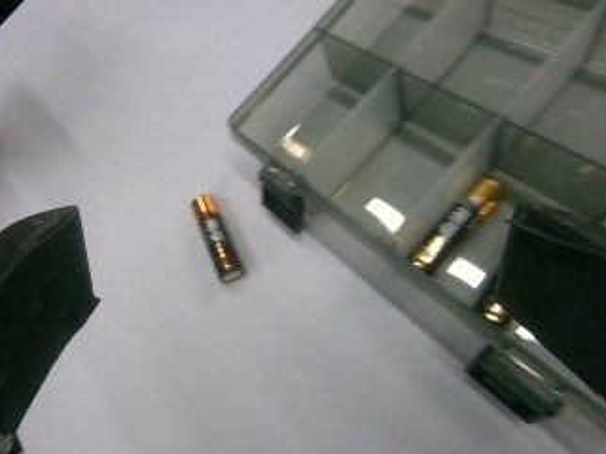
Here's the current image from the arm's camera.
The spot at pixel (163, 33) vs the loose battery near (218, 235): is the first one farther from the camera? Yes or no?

Yes

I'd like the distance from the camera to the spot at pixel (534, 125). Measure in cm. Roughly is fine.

Approximately 19 cm

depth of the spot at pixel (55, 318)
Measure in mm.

Approximately 70 mm

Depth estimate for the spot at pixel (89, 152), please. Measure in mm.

Approximately 281 mm

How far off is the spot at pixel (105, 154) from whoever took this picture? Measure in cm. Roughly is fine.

Approximately 27 cm

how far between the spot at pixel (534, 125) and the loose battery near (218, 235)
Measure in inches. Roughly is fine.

Approximately 6 in

